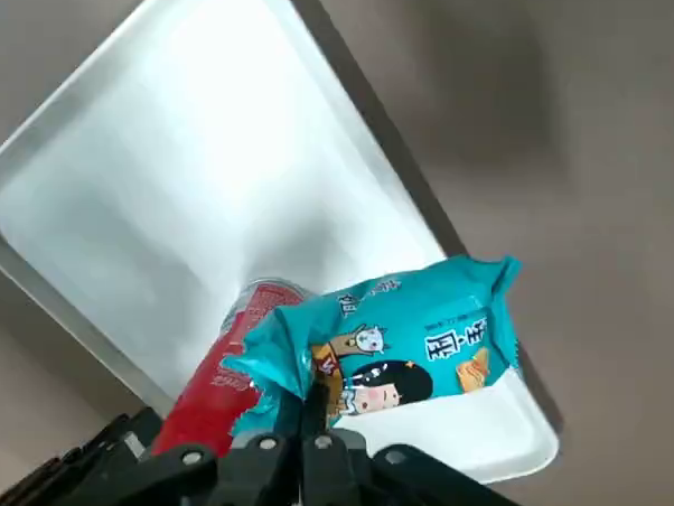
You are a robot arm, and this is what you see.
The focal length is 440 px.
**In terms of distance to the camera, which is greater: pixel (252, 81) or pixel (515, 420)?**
pixel (515, 420)

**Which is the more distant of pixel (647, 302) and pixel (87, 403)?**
pixel (87, 403)

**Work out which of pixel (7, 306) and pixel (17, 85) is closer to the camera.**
pixel (17, 85)

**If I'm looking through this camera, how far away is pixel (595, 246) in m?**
0.234

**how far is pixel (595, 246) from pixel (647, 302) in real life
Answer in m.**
0.050

